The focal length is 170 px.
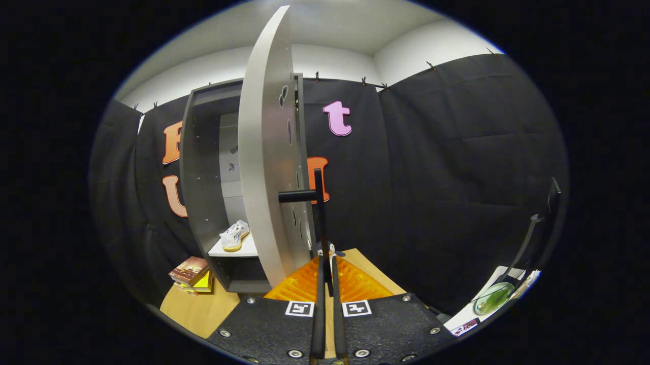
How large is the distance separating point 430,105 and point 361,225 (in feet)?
2.928

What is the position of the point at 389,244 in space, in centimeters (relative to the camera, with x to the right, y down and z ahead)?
(42.2, 44.9, 106.0)

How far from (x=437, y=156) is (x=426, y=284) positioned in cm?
91.5

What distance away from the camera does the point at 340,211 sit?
35.61 inches

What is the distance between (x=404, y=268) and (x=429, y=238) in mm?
366

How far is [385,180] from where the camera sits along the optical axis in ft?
3.151

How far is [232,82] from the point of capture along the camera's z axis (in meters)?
0.313

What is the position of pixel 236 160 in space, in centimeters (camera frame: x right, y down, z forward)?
(-40.3, -13.9, 63.0)

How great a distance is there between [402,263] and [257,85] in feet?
4.144

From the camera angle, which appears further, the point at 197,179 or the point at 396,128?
the point at 396,128

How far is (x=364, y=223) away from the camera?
963 mm

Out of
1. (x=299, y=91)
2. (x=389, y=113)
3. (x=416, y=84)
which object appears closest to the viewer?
(x=299, y=91)

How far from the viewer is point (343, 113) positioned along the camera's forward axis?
2.713ft

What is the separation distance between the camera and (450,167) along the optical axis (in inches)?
25.76

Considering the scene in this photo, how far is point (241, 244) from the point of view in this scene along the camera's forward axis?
458mm

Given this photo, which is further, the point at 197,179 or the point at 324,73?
the point at 324,73

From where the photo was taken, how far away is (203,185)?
44.7 cm
